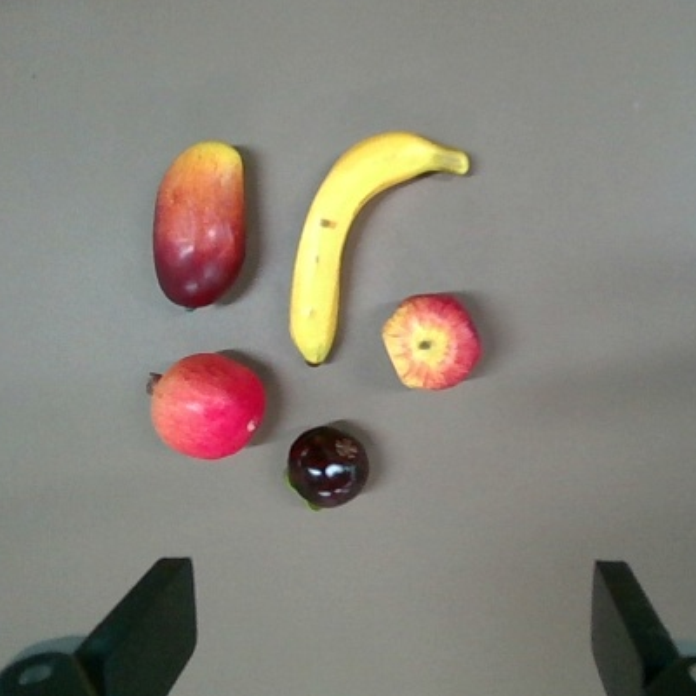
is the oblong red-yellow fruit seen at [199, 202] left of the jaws yep
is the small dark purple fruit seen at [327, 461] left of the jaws yep
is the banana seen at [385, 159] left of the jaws yep
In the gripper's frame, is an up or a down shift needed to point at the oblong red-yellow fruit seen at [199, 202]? up
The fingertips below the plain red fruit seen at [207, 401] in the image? yep
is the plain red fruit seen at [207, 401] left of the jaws yep
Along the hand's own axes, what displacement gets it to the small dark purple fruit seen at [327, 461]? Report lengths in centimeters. left: 6.7 cm, down: 5.3 cm, forward: 31.7 cm
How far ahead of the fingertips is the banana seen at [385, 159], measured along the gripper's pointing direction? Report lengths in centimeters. 32.7 cm
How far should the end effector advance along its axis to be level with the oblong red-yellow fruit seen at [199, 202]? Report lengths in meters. 0.319 m
